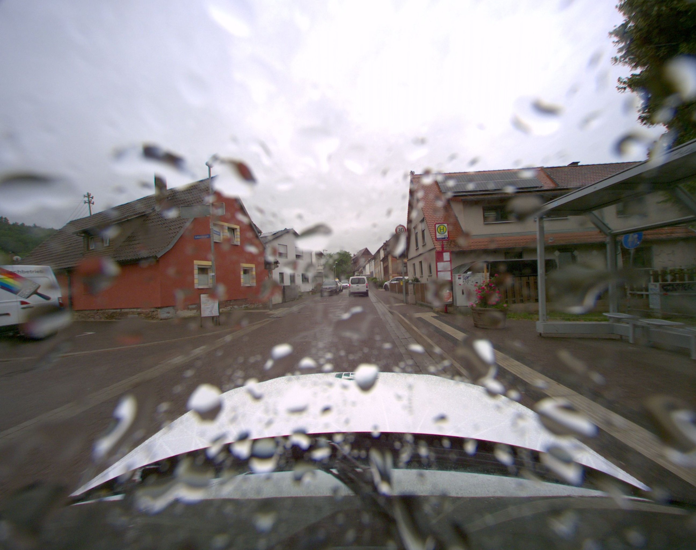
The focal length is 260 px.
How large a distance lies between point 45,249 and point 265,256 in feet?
57.9

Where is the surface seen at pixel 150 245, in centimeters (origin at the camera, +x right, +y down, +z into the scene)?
(-996, -136, 1280)

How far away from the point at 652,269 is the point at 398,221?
9662 mm

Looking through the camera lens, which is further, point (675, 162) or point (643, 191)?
point (643, 191)

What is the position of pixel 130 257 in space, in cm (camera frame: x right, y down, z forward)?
(-1052, -74, 1233)

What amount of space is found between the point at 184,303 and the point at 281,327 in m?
6.68

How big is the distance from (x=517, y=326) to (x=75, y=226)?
31.0 metres

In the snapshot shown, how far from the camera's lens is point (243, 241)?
53.5 ft

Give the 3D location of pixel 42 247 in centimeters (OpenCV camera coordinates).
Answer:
(-2476, -205, 2076)

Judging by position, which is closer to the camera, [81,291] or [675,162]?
[675,162]

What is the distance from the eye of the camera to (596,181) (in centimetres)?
380

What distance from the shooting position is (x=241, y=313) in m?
13.9

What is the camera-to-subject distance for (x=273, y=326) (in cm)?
919

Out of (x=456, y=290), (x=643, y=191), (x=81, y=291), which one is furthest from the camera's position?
(x=81, y=291)

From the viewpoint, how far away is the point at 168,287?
1193 centimetres

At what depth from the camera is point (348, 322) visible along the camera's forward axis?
29.3ft

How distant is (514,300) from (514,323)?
3.01 m

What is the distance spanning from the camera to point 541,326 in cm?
506

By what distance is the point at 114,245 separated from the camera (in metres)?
13.9

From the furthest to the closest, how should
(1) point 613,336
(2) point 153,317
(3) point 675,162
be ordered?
(2) point 153,317 → (1) point 613,336 → (3) point 675,162

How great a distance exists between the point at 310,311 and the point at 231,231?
745cm

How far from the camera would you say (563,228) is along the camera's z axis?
1352 cm
